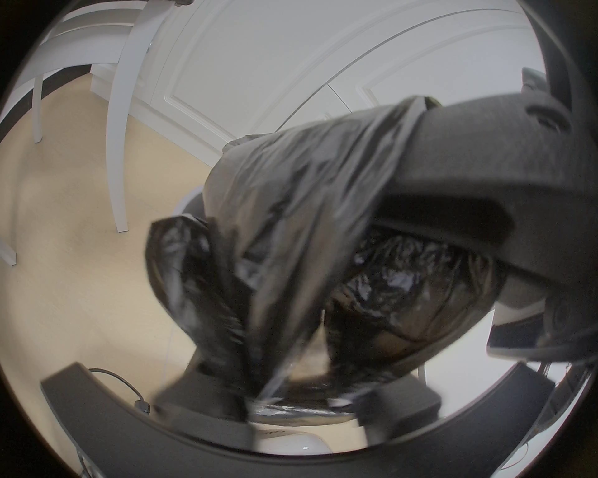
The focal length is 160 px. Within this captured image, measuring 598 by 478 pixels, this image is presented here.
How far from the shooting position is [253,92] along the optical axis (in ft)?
1.10
